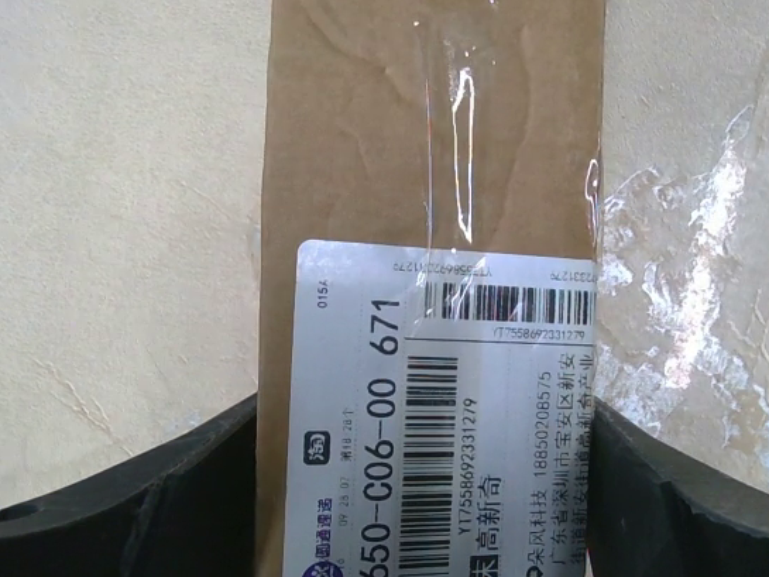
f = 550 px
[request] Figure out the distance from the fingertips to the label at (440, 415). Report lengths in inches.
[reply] approximately 1.6 inches
